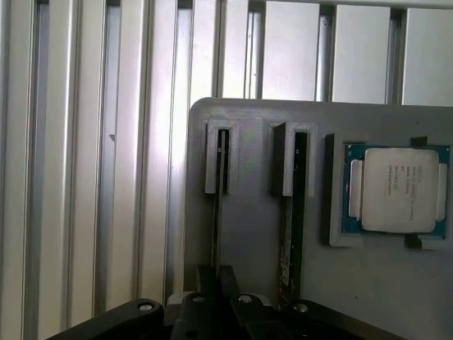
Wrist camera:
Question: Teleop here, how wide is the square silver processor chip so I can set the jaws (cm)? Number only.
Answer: 3.8

